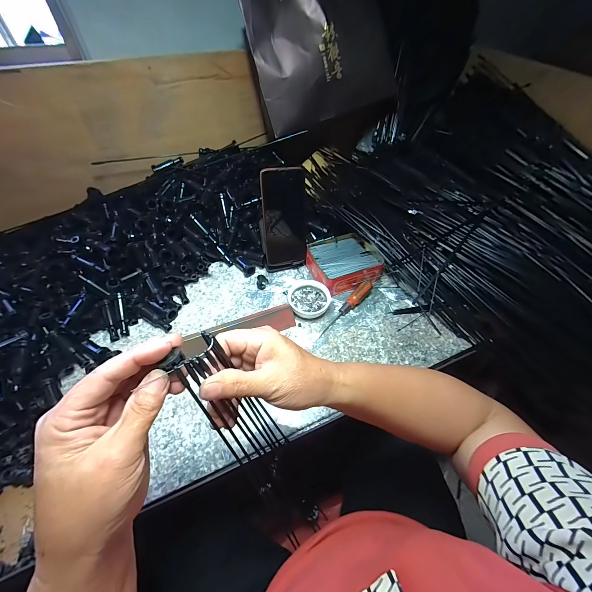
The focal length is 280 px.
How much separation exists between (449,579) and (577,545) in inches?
3.54

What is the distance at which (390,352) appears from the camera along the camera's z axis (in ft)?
1.485

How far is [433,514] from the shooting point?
47.6cm

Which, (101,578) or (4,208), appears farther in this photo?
(4,208)

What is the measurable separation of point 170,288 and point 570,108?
37.12 inches

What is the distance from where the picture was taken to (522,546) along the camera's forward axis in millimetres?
203

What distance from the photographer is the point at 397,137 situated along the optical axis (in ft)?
2.307

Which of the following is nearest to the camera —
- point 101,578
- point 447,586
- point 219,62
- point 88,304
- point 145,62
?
point 101,578

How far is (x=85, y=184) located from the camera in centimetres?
59.9

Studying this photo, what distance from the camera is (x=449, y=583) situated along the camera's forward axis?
0.211 m

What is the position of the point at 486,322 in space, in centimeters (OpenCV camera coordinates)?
(32.1, 4.4, 47.4)

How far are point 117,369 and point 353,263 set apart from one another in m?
0.428

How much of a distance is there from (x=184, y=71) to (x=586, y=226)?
0.766 m

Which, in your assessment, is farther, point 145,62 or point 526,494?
point 145,62

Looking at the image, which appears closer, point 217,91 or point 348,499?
point 348,499

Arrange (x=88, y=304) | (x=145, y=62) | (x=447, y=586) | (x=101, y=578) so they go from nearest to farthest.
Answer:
(x=101, y=578)
(x=447, y=586)
(x=88, y=304)
(x=145, y=62)

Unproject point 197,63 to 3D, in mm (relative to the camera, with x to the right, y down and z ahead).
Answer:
(-191, -449, 541)

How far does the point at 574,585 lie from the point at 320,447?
43.9 cm

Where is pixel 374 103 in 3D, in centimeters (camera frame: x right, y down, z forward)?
(18.4, -45.4, 66.3)

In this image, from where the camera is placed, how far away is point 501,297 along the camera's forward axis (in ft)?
1.504

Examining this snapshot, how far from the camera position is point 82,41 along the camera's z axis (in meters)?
0.518

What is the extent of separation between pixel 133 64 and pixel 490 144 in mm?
697

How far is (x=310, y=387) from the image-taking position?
0.237 meters
